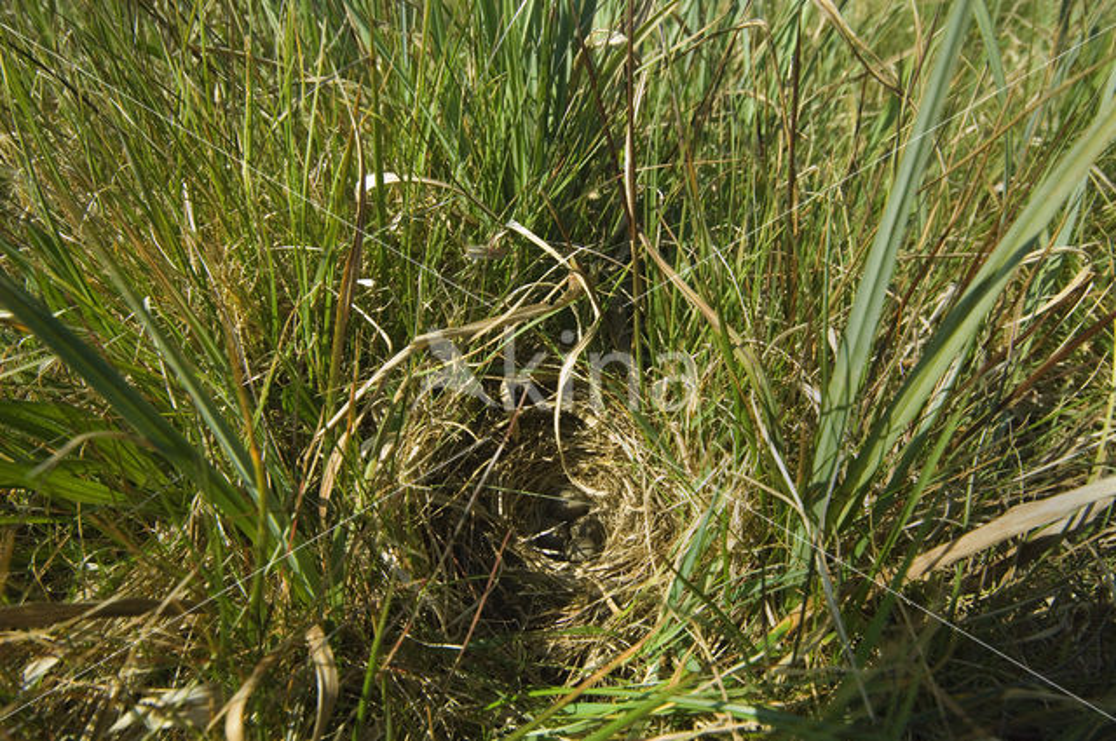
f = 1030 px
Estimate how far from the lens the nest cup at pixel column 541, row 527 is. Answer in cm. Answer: 46.8 centimetres
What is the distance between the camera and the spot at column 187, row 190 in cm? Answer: 42.2 centimetres
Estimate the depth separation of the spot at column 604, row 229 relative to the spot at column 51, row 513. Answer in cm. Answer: 7.5 centimetres
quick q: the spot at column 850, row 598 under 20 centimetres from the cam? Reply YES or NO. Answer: NO
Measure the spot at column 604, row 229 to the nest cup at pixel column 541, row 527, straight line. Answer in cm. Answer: 13.9 centimetres
